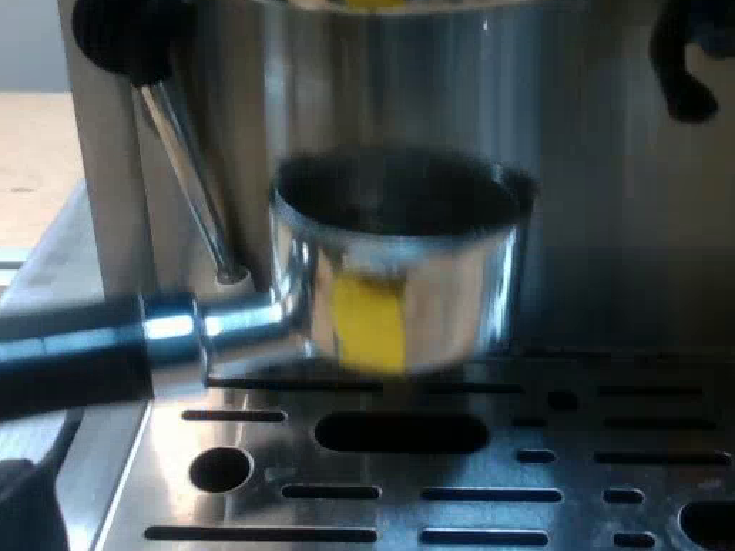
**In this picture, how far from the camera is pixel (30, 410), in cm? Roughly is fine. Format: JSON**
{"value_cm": 19}

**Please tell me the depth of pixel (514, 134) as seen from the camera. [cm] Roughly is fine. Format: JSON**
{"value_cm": 27}

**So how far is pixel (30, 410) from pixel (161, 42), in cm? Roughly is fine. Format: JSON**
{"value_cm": 12}

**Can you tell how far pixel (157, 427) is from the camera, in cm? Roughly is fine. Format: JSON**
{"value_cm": 29}

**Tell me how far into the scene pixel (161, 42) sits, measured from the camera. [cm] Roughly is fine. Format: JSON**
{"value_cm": 26}

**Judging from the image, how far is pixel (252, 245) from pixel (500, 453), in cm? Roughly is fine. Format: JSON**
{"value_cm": 11}

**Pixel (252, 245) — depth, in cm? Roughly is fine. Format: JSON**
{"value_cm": 30}

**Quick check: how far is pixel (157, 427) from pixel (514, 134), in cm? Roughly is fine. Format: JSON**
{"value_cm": 15}

